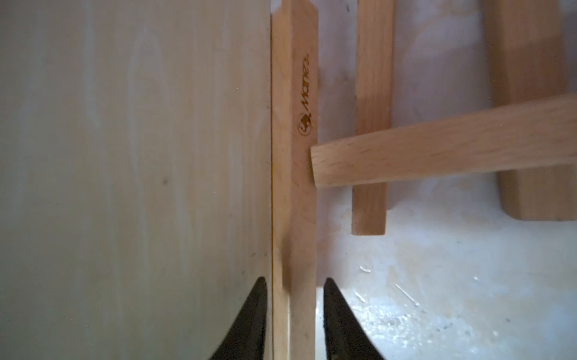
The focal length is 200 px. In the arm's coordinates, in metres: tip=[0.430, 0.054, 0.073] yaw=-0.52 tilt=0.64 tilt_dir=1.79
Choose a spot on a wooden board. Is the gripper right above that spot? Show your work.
Wooden board: at (135, 124)
Going straight down, the gripper lands at: (300, 282)
Offset right in the image: about -0.029 m
Offset up in the image: about 0.065 m
Image right, in the arm's axes = (cos(yaw), sin(yaw)) = (cos(-0.52), sin(-0.52)) = (0.868, -0.497)
Image up, in the arm's axes = (-sin(yaw), cos(yaw)) = (0.497, 0.868)
Move = offset right * image right + offset up * image up = -0.029 * (0.868, -0.497) + 0.065 * (0.497, 0.868) = (0.007, 0.071) m
Goal = tip + move = (0.430, 0.054) + (0.007, 0.071) = (0.437, 0.125) m
Distance to move = sqrt(0.007^2 + 0.071^2) = 0.071 m
Lined up (within 0.02 m)? 0.071 >= 0.02, so no
